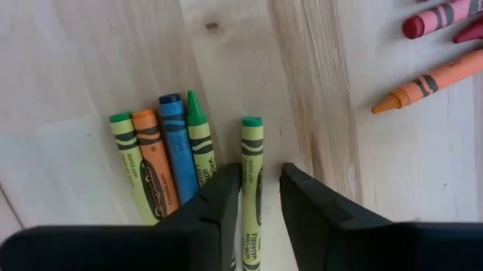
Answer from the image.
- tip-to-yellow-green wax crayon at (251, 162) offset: Left by 0.6 centimeters, up by 1.1 centimeters, back by 0.8 centimeters.
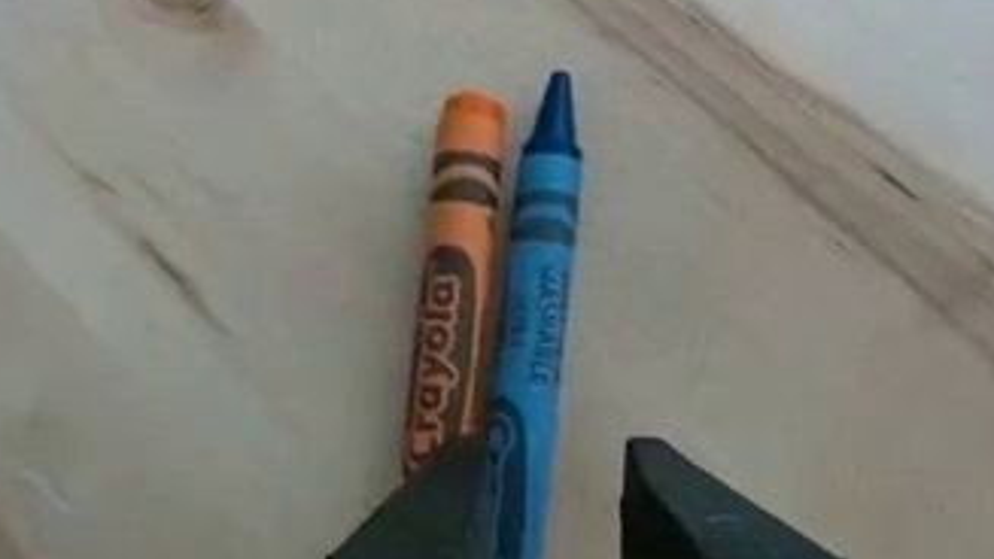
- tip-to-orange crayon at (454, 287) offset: Left by 1.3 centimeters, up by 1.7 centimeters, forward by 2.1 centimeters.
